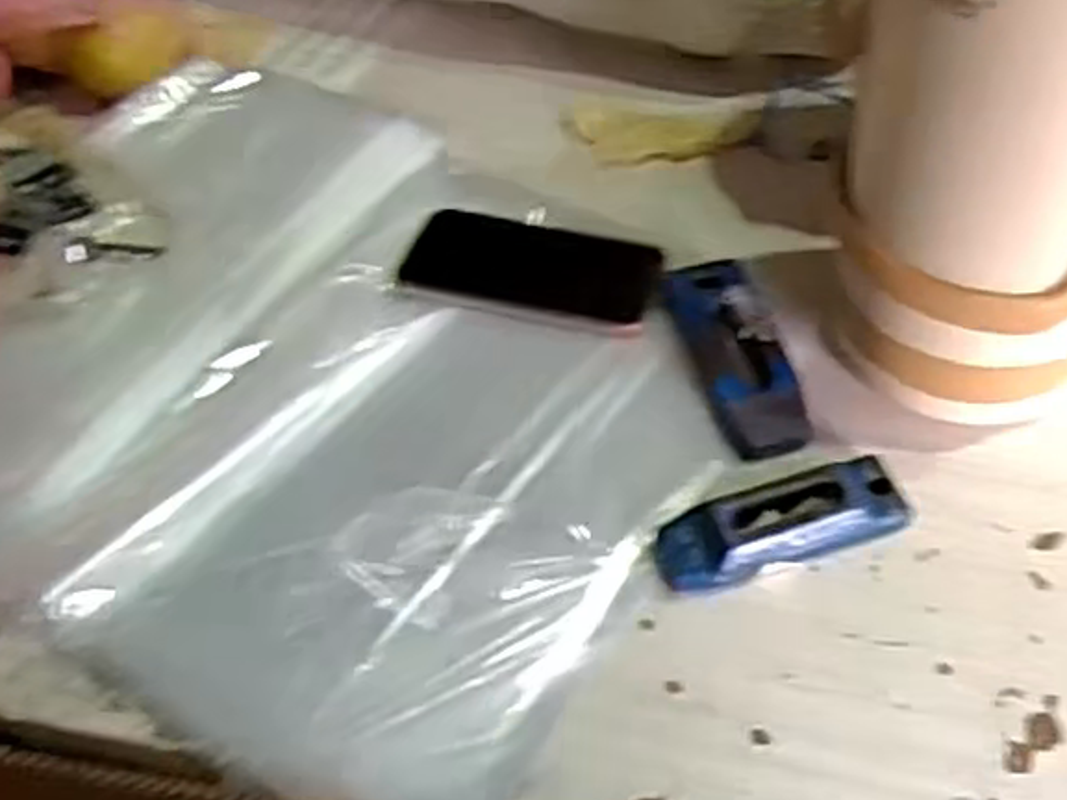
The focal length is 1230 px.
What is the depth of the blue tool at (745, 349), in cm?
73.2
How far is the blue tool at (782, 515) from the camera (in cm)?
64.5
